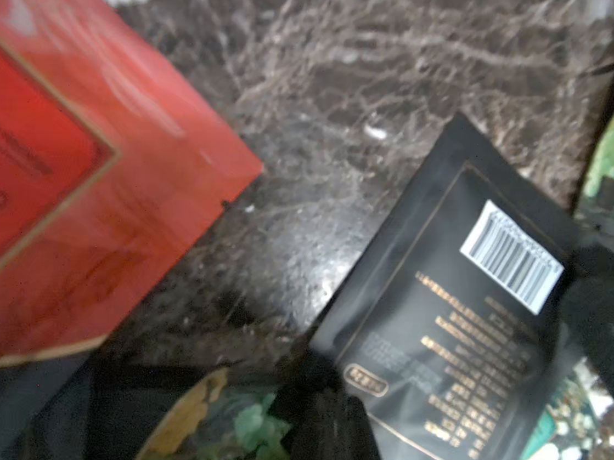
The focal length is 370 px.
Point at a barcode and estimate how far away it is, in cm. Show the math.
Location: (500, 248)
Edges: (494, 279), (529, 237)
Apparent size = √((529 − 494)² + (279 − 237)²) = 55 px
Physical size ≈ 1.7 cm
Depth = focal length × physical size ÷ apparent size = 370 × 1.7 ÷ 55 = 11.4 cm
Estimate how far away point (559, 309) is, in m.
0.111
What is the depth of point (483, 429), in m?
0.116
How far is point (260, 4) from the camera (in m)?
0.079
